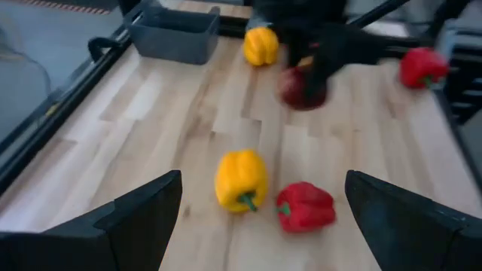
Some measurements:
Prompt: To pick up the red pepper at [303, 202], how wide is it across? A rough figure will do.
Response: To fit around the red pepper at [303, 202], the fingers should spread 0.08 metres.

Prompt: What's the minimum gripper opening that fits around the yellow pepper at [242, 177]? A rough figure will do.
Response: The yellow pepper at [242, 177] is approximately 0.07 metres in width.

Prompt: What distance is the yellow pepper at [242, 177] from the camera at? A rough figure will do.
Response: In this image, the depth of the yellow pepper at [242, 177] is roughly 0.32 metres.

Prompt: What distance is the red pepper at [303, 202] from the camera at? A rough figure will do.
Response: The red pepper at [303, 202] has a depth from the camera of 0.31 metres.

